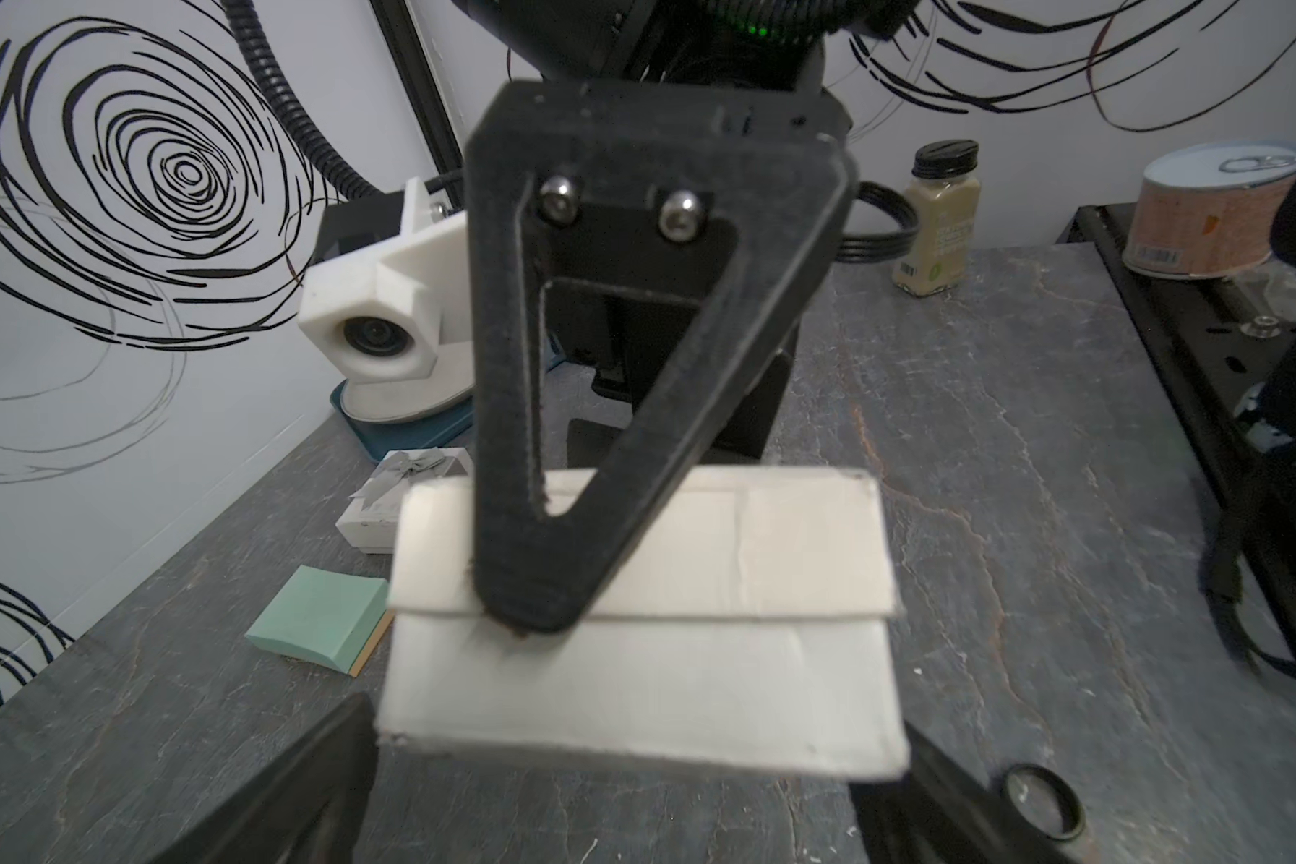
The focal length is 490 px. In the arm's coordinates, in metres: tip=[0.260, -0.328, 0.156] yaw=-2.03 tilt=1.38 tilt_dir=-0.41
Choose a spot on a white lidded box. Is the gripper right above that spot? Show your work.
White lidded box: at (637, 686)
Where the gripper would land: (614, 707)
Error right in the image ~ 0.011 m
Error up in the image ~ -0.011 m (measured in the arm's xy plane; from this camera angle, the point appears above the landing spot)
Image right, in the arm's axes = (cos(yaw), sin(yaw)) = (cos(-2.03), sin(-2.03)) = (-0.443, -0.896)
Image up, in the arm's axes = (-sin(yaw), cos(yaw)) = (0.896, -0.443)
Move = error right * image right + error up * image up = 0.011 * (-0.443, -0.896) + (-0.011) * (0.896, -0.443) = (-0.015, -0.005) m
New position = tip + move = (0.260, -0.328) + (-0.015, -0.005) = (0.245, -0.333) m
Distance to move = sqrt((-0.015)**2 + (-0.005)**2) = 0.016 m
Lined up (within 0.02 m)? 0.016 < 0.02, so yes
